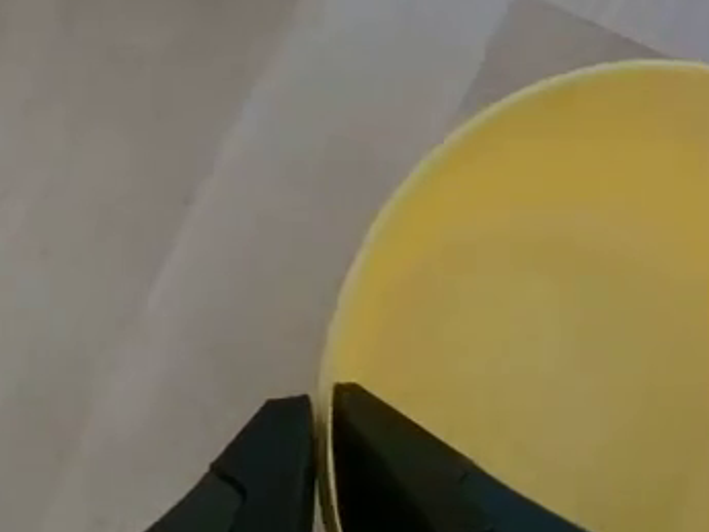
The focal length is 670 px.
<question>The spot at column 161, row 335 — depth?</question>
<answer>roughly 0.14 m</answer>
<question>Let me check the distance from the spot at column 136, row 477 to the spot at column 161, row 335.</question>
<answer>roughly 0.03 m</answer>
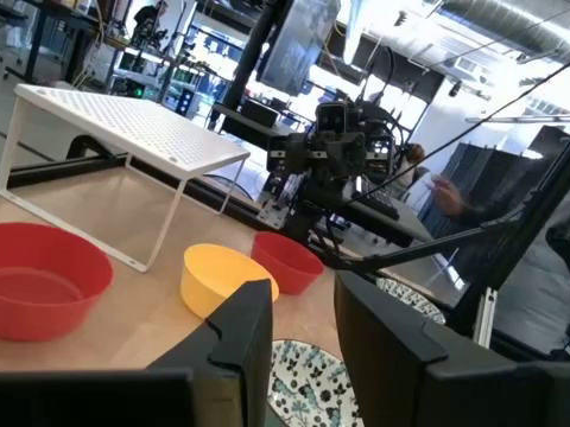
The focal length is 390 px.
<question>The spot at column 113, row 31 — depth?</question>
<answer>roughly 3.25 m</answer>
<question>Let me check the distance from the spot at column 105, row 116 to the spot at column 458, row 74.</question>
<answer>roughly 4.41 m</answer>
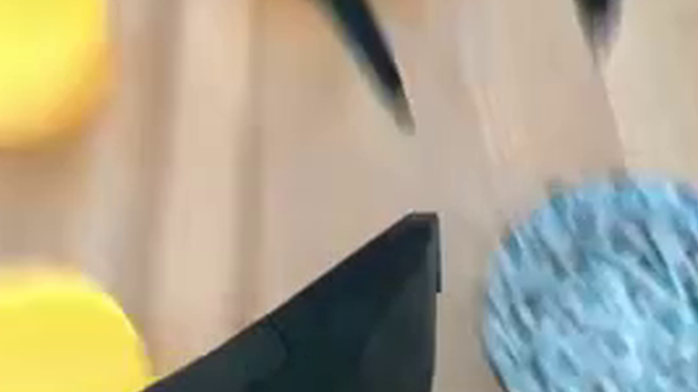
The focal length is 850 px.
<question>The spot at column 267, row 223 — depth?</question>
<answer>roughly 0.43 m</answer>
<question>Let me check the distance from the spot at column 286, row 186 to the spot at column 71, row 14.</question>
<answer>roughly 0.16 m</answer>
